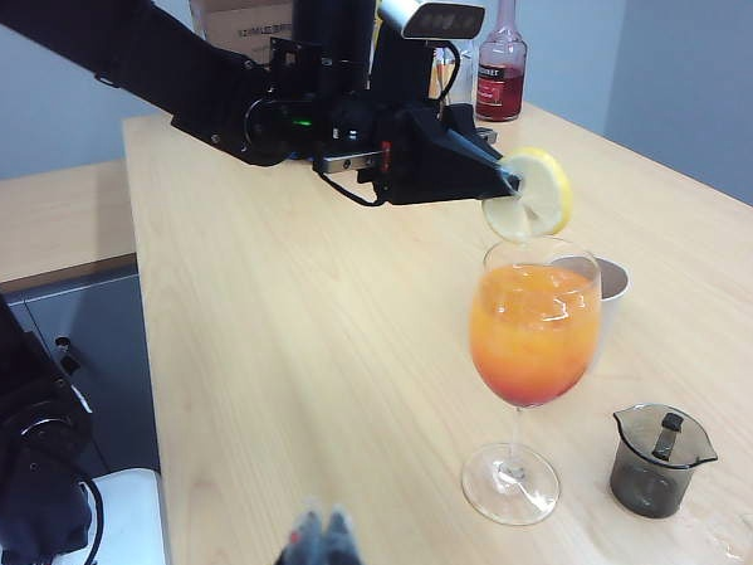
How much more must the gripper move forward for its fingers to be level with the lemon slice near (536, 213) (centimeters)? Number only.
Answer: 25.7
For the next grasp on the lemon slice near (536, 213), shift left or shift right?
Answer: right
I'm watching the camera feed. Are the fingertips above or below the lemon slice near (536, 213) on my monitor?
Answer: below
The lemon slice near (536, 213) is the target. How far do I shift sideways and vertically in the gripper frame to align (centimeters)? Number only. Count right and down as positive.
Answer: 9.7, 5.2
